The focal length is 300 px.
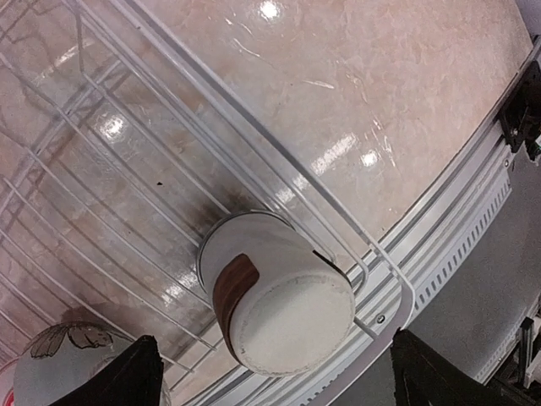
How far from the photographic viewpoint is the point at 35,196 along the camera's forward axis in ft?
0.563

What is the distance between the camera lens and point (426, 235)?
291mm

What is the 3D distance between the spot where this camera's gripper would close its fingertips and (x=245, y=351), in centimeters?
3.6

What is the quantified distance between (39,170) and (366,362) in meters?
0.247

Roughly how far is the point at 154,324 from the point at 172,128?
0.506ft

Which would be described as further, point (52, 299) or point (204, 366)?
point (204, 366)

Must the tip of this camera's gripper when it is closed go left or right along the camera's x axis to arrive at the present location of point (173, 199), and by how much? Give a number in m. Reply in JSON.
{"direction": "left", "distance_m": 0.071}

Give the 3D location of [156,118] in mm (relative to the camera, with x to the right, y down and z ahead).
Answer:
(-80, -59, 192)

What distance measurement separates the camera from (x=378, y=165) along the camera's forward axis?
25.6cm

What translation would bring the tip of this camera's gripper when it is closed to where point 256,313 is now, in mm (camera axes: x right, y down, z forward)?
(-8, -4, 27)

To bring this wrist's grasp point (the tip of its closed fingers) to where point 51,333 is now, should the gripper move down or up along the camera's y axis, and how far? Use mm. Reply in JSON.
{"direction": "down", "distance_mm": 34}

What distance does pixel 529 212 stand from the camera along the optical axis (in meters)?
0.379

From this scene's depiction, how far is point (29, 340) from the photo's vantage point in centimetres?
18.2

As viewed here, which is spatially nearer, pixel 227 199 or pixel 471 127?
pixel 227 199

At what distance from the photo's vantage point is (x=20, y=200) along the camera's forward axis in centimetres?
16.8

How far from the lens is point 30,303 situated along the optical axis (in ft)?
0.592

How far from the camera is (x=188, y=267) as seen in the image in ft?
0.719

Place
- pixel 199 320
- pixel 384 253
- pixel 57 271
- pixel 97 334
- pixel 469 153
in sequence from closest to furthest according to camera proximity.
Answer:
pixel 97 334 < pixel 57 271 < pixel 199 320 < pixel 384 253 < pixel 469 153

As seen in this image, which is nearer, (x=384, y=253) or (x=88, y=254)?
(x=88, y=254)

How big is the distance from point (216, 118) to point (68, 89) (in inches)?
4.47

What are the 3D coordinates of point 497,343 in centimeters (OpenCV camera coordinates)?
(45.8, 28.5, 43.7)

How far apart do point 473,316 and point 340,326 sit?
1.243 feet

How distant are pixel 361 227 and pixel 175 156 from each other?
0.556 feet

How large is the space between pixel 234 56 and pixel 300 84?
55 millimetres

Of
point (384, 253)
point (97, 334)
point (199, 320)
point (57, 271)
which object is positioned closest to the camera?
point (97, 334)

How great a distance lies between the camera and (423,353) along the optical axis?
7.2 cm

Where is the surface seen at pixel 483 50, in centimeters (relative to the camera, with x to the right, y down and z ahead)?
(27.7, -19.9, 28.4)
